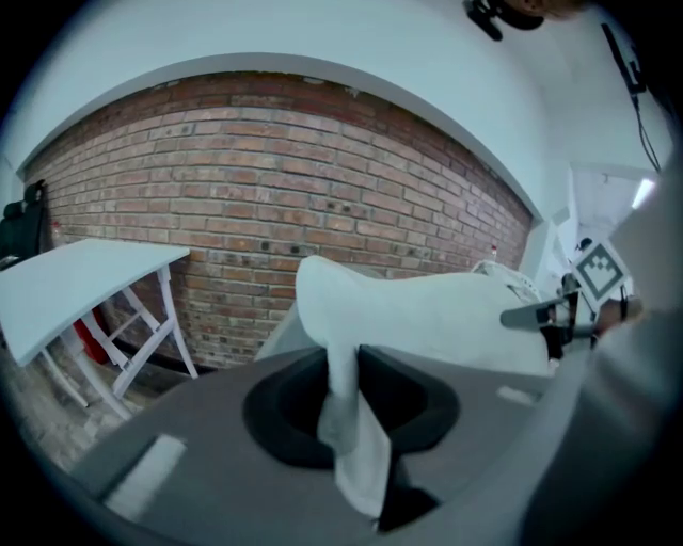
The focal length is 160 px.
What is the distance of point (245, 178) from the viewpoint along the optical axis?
1.492ft

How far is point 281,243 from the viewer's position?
0.558m

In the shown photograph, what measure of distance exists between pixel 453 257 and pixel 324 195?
750mm

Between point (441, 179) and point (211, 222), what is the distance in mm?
972

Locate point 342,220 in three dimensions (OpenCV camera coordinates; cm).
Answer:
(-0.6, -18.2, 58.6)

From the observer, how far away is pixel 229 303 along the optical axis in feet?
1.886

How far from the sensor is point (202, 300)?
1.762 feet

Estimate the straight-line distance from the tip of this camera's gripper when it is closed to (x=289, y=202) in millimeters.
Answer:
536

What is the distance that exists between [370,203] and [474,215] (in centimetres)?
66.6

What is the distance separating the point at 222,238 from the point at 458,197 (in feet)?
3.519

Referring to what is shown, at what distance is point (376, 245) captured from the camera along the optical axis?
65.5cm

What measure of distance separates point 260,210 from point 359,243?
0.385m

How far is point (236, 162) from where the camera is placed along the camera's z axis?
42.7cm

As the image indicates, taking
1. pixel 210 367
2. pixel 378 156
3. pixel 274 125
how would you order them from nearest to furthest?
pixel 274 125 < pixel 378 156 < pixel 210 367

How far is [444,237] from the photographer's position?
0.736 m

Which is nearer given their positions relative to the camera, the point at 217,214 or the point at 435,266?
the point at 217,214

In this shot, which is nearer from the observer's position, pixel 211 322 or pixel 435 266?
pixel 211 322

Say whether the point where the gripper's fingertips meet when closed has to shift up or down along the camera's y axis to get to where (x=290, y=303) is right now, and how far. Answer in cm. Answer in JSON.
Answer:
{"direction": "down", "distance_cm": 9.1}

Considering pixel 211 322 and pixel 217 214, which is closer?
pixel 217 214

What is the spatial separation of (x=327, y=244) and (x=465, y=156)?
2.817 ft

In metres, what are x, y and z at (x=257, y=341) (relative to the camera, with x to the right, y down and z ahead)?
(-0.402, 0.343, 0.664)

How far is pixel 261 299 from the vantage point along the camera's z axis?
60.5 centimetres

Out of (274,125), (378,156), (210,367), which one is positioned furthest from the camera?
(210,367)

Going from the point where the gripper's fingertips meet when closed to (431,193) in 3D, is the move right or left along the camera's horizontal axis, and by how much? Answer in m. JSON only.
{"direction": "right", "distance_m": 0.393}

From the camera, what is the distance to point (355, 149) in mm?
509

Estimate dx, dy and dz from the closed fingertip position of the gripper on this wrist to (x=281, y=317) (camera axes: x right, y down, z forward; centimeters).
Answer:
(-27.7, 15.6, 54.2)

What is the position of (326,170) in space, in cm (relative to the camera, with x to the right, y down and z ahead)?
(-6.2, -34.8, 51.2)
